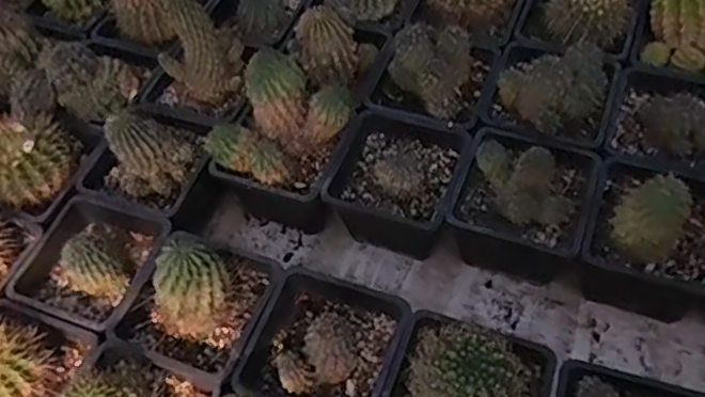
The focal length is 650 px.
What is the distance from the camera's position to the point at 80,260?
68.5 cm

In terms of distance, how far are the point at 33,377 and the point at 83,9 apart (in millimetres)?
565

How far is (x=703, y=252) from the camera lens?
25.87 inches

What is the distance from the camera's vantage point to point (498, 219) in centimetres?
70.3

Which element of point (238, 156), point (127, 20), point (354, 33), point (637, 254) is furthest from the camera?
point (127, 20)

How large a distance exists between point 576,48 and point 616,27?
0.077 meters

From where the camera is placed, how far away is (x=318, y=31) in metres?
0.771

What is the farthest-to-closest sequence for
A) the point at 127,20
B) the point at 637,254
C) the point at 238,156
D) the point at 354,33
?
the point at 127,20 → the point at 354,33 → the point at 238,156 → the point at 637,254

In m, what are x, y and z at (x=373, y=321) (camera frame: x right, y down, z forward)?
(0.022, 0.128, 0.676)

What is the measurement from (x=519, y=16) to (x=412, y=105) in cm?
17.9

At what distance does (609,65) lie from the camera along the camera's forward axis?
2.528ft

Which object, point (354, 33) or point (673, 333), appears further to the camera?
point (354, 33)

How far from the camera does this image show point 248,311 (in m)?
0.679

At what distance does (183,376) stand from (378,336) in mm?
198

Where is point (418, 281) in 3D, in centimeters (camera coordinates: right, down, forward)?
(7.8, 9.9, 77.7)

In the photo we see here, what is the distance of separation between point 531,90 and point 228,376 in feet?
1.451

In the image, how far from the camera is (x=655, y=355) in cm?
70.2

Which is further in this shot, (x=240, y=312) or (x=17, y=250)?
(x=17, y=250)

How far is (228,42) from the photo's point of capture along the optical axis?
0.831 meters

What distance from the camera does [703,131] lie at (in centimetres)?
72.2

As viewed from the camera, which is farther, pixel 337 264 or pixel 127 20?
pixel 127 20

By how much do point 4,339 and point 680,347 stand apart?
692mm

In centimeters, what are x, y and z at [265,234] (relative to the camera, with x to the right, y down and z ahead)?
(-11.2, 4.6, 84.0)
